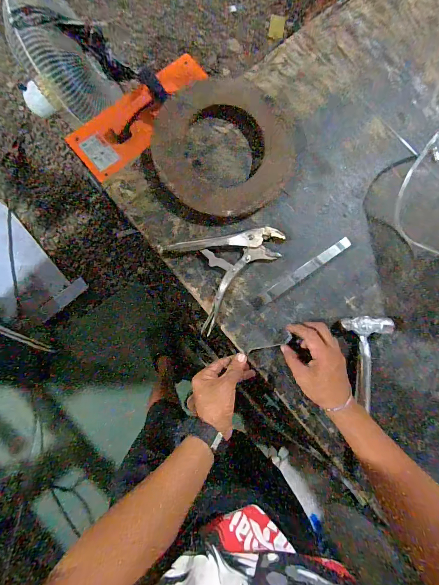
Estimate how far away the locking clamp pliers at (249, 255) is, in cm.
50.8
